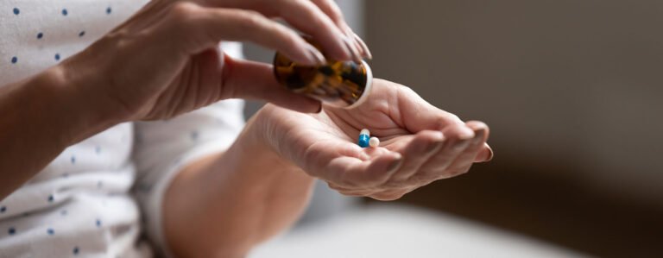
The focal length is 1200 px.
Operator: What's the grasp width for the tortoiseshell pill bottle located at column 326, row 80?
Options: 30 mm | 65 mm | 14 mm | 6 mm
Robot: 30 mm
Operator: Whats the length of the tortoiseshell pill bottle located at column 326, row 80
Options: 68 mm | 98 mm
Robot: 68 mm
